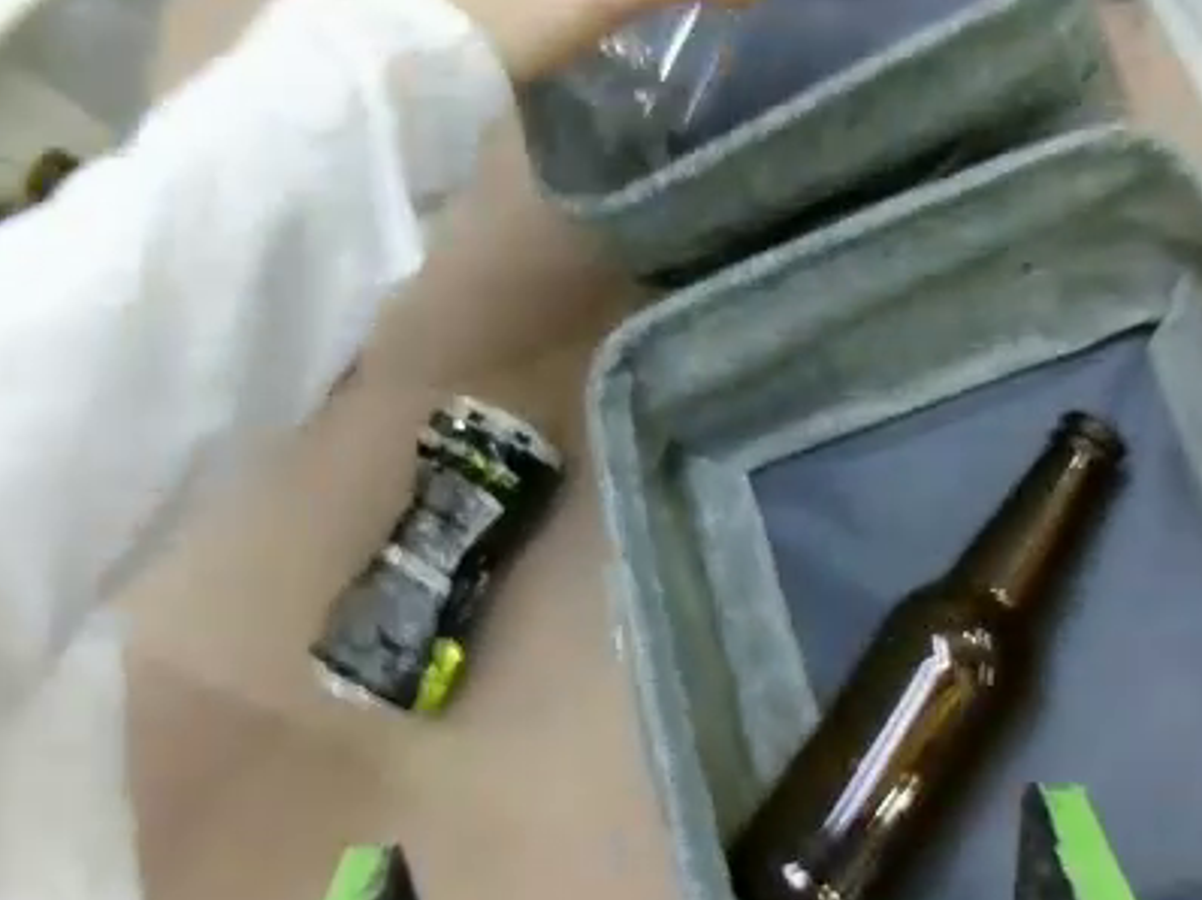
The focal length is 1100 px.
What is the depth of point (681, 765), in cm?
33.3
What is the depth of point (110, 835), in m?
0.54
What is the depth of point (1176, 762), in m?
0.33
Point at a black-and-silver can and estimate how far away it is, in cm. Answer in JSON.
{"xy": [430, 557], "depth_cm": 43.2}
